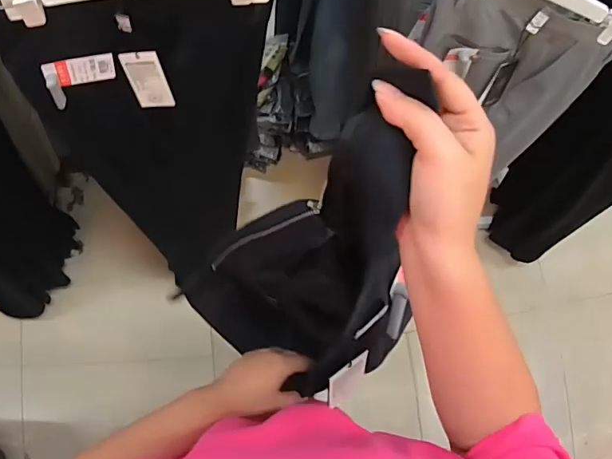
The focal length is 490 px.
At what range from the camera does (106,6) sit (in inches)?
18.62

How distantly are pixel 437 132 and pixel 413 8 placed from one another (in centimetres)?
51.8

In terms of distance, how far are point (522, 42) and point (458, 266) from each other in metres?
0.54

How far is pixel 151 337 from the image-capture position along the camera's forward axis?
1.46 m

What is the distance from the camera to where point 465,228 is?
27.8 cm

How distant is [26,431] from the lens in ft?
4.15

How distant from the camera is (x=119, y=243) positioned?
61.18 inches

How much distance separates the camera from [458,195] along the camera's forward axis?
265mm

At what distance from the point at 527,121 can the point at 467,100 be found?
66.9cm

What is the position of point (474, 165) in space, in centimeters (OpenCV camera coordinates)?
(9.6, -3.6, 26.7)

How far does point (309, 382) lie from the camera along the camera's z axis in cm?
53.5

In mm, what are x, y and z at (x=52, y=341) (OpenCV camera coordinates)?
(-774, 349, 1347)

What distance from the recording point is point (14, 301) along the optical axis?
3.948ft

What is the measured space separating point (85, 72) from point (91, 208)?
113.4 centimetres

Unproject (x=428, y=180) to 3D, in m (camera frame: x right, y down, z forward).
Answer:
(0.067, -0.027, 0.263)

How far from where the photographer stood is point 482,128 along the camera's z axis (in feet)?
0.89
